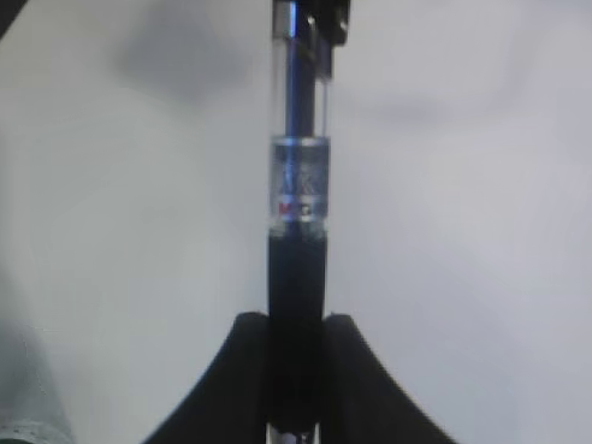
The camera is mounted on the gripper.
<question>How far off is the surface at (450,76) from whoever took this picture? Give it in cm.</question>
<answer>~35 cm</answer>
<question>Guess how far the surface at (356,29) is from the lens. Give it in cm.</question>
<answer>~34 cm</answer>
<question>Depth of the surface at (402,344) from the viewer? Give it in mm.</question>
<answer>~335 mm</answer>
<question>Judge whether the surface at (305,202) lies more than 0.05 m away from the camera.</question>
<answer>yes</answer>
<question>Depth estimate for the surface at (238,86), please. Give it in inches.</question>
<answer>~13 in</answer>
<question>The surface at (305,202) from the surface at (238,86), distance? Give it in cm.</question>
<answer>~24 cm</answer>
